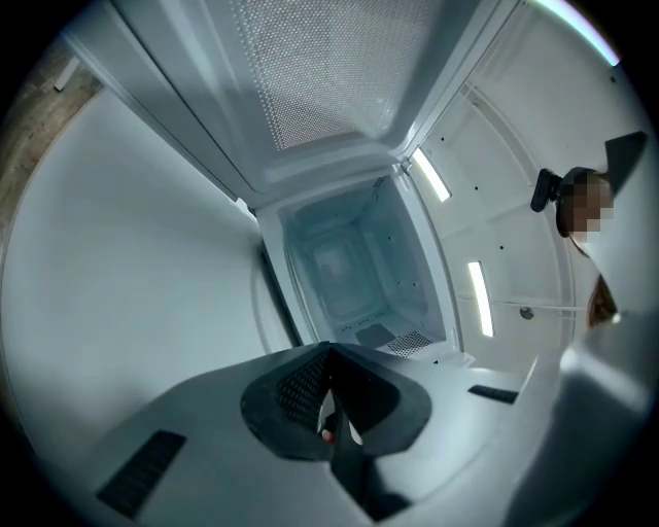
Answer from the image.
Estimate the camera's range to pixel column 377, row 299. Report lengths in cm. Roughly is fine.
Roughly 46 cm
i need the depth for pixel column 292, row 149
Report lengths in cm. Roughly is fine.
Roughly 13 cm
Report the depth value at pixel column 405, row 271. Report lengths in cm. Roughly is fine.
Roughly 32 cm
What distance separates pixel column 397, row 129 from pixel column 405, row 271 in cm? Roughly is fine.
Roughly 27 cm
What distance is there between pixel column 238, row 227 and pixel column 345, row 194 in cm? Roughly is fine.
Roughly 17 cm
In this photo, does pixel column 302, row 317 lie less than 50 cm from the point the shot was taken from? True or false?
True
